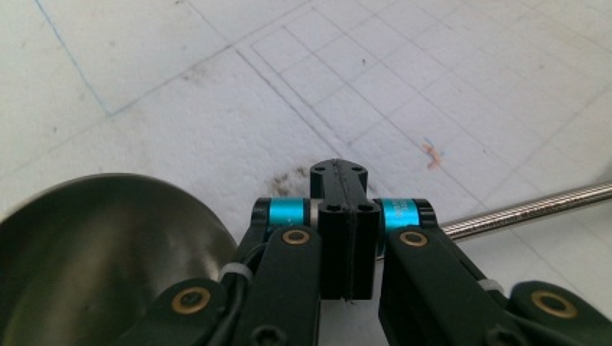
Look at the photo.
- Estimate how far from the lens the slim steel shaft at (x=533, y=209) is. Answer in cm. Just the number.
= 10.7
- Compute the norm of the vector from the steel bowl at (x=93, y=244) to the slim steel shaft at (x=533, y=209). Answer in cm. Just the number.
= 14.0
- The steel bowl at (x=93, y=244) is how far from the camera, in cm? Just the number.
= 8.8
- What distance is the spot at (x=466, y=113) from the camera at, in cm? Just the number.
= 12.6
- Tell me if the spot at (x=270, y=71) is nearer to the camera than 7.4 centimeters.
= no
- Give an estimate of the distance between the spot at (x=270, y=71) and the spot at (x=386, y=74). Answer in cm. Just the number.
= 5.1
